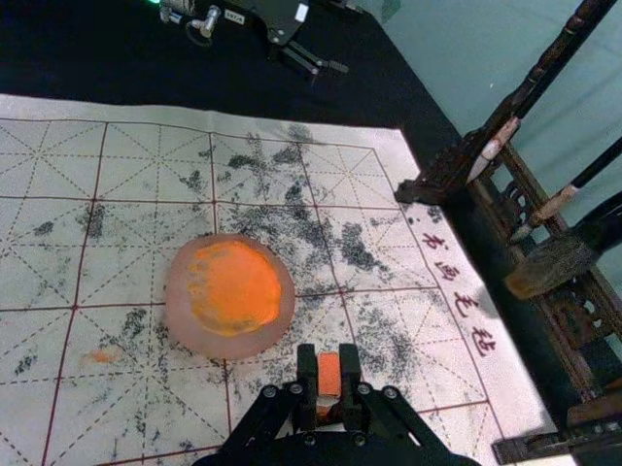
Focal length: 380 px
In the real scene, the block at (329, 377) and the spot at (447, 300) are separated by 22.2 cm, point to point.
In the real scene, the spot at (86, 130) and the spot at (176, 416) are separated by 28.0 cm, point to point.
In the real scene, the spot at (376, 39) and the spot at (305, 180) are separated by 43.3 cm, point to point.
In the real scene, the spot at (148, 18) and the spot at (261, 380) are separated by 51.3 cm, point to point.
From the lens, the block at (329, 377) is about 15.6 cm away.
The depth of the spot at (176, 416) is 23.4 cm.
